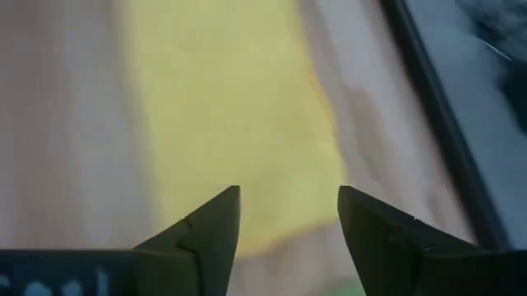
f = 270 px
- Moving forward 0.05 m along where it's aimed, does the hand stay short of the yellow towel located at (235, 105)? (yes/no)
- yes
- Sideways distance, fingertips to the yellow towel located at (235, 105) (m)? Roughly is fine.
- left 0.03 m
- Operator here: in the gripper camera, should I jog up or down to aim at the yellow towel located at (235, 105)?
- up
